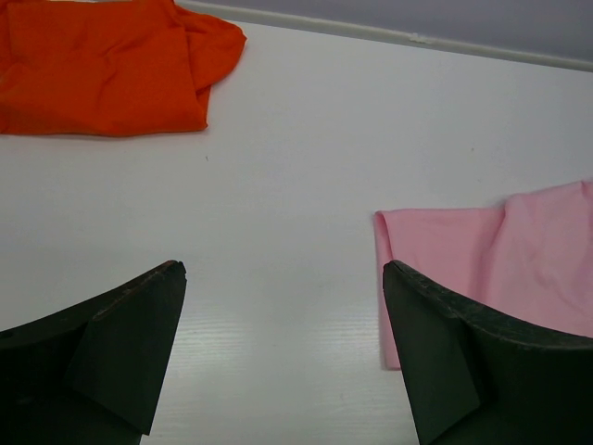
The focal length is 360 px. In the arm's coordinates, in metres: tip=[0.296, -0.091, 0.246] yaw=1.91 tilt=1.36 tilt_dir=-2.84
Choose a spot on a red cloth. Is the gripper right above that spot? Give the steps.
Red cloth: pixel (114, 69)
Where the gripper would land: (252, 349)
Error right in the picture ≈ -0.182 m
Error up in the picture ≈ 0.305 m
Picture right, in the arm's axes = (cos(yaw), sin(yaw)) = (cos(1.91), sin(1.91)) = (-0.333, 0.943)
Picture up, in the arm's axes = (-sin(yaw), cos(yaw)) = (-0.943, -0.333)
Move = error right · picture right + error up · picture up = -0.182 · (-0.333, 0.943) + 0.305 · (-0.943, -0.333) = (-0.227, -0.273) m
Target = tip + move = (0.296, -0.091) + (-0.227, -0.273) = (0.069, -0.364) m
Distance to move = √((-0.227)² + (-0.273)²) = 0.355 m
Lined up (within 0.02 m)? 0.355 ≥ 0.02, so no
